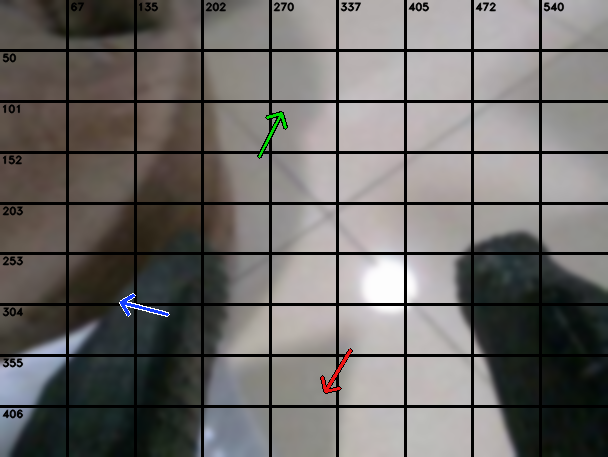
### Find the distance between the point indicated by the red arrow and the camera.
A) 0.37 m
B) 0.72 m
B) 0.72 m

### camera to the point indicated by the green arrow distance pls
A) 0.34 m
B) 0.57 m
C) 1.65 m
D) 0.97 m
D) 0.97 m

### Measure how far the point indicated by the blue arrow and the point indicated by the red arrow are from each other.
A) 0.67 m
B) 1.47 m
A) 0.67 m

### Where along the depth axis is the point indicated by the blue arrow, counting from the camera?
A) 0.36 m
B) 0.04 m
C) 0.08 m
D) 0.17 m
C) 0.08 m

